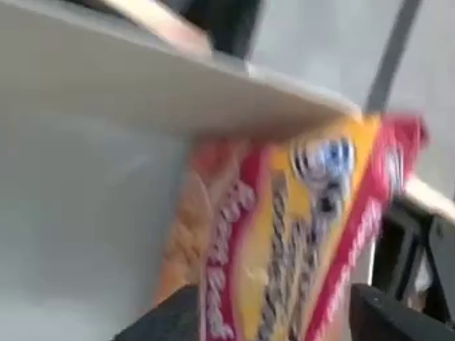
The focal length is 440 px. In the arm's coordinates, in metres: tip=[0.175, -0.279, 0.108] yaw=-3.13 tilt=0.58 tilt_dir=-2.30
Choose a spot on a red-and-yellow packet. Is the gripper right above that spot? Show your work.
Red-and-yellow packet: at (300, 288)
Going straight down, the gripper lands at: (175, 277)
Gap right in the picture ≈ 0.025 m
Gap up in the picture ≈ 0.000 m
Picture right, in the arm's axes = (cos(yaw), sin(yaw)) = (cos(-3.13), sin(-3.13)) = (-1.000, -0.012)
Picture up, in the arm's axes = (-sin(yaw), cos(yaw)) = (0.012, -1.000)
Move = gap right * picture right + gap up * picture up = 0.025 * (-1.000, -0.012) + 0.000 * (0.012, -1.000) = (-0.025, 0.000) m
New position = tip + move = (0.175, -0.279) + (-0.025, 0.000) = (0.150, -0.279) m
Length of the move = sqrt((-0.025)^2 + 0.000^2) = 0.025 m
Lined up (within 0.02 m)? 0.025 >= 0.02, so no
